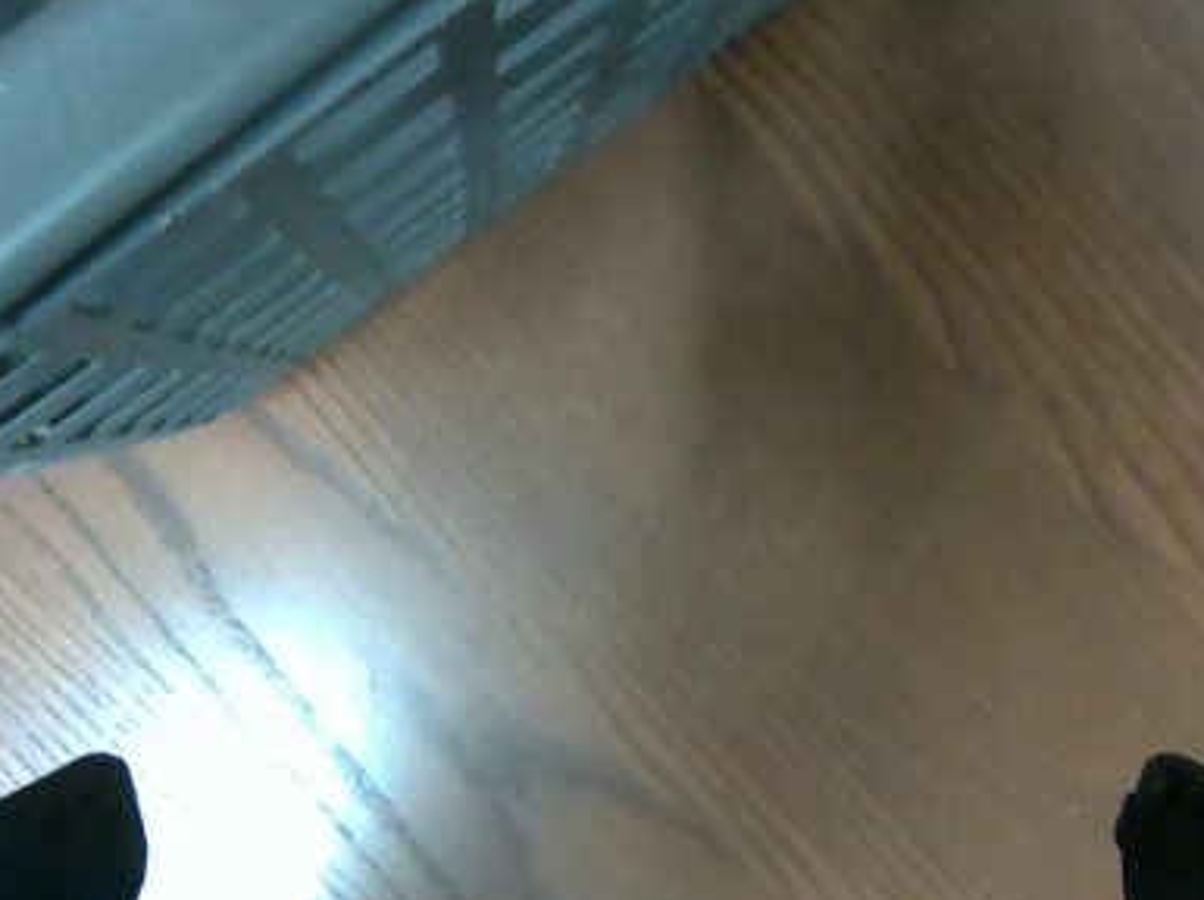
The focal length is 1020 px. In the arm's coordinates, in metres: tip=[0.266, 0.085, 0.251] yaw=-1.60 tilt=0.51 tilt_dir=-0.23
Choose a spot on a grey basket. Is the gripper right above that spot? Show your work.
Grey basket: at (98, 232)
Spot straight below the gripper: (534, 584)
Gap right in the picture ≈ -0.044 m
Gap up in the picture ≈ 0.051 m
Picture right, in the arm's axes = (cos(yaw), sin(yaw)) = (cos(-1.60), sin(-1.60)) = (-0.029, -1.000)
Picture up, in the arm's axes = (-sin(yaw), cos(yaw)) = (1.000, -0.029)
Move = gap right × picture right + gap up × picture up = -0.044 × (-0.029, -1.000) + 0.051 × (1.000, -0.029) = (0.052, 0.043) m
Target = tip + move = (0.266, 0.085) + (0.052, 0.043) = (0.318, 0.128) m
Length of the move = √(0.052² + 0.043²) = 0.067 m
Lined up (within 0.02 m)? 0.067 ≥ 0.02, so no
